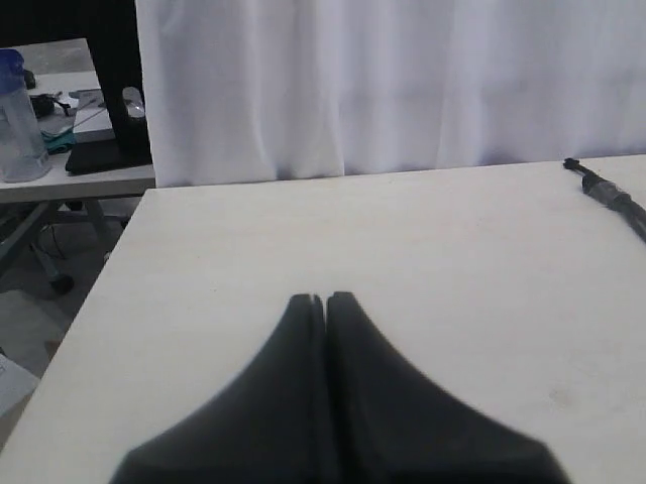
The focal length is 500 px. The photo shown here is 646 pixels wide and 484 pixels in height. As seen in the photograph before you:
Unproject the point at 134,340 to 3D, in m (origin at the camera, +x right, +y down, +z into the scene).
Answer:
(-0.164, 0.107, 0.441)

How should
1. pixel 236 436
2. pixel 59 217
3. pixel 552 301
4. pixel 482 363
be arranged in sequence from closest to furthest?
1. pixel 236 436
2. pixel 482 363
3. pixel 552 301
4. pixel 59 217

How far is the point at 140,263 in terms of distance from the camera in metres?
0.543

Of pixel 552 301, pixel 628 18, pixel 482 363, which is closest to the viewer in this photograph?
pixel 482 363

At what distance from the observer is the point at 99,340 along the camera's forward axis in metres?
0.443

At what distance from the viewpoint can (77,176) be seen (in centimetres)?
76.2

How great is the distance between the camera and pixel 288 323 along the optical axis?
0.328 feet

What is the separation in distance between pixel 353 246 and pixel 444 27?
0.292 m

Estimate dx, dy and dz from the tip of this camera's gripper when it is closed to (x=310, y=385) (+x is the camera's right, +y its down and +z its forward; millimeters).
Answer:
(-3, -6, -42)

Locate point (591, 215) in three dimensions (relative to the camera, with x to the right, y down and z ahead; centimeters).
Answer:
(31.0, -0.5, 57.5)

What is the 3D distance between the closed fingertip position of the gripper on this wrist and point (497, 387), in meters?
0.301

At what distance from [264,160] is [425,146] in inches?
8.77

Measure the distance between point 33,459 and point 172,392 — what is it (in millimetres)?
97

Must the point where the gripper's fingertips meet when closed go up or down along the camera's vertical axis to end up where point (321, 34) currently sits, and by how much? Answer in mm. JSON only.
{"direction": "up", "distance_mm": 252}

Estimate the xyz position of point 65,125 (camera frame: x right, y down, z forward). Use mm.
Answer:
(-505, -186, 990)

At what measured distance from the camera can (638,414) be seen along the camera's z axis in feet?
1.135

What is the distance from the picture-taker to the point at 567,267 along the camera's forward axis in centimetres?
49.5

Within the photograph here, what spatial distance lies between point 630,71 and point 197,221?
59.0cm

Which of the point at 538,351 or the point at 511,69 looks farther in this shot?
the point at 511,69

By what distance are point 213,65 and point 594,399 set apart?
1.725 feet

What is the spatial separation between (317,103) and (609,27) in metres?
0.373

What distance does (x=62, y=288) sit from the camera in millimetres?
1858

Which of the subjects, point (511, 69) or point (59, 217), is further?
point (59, 217)

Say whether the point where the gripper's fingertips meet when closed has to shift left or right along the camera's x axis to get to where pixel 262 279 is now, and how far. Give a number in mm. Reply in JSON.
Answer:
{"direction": "left", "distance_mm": 61}

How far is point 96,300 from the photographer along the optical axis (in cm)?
49.1

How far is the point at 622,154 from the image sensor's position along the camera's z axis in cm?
71.6
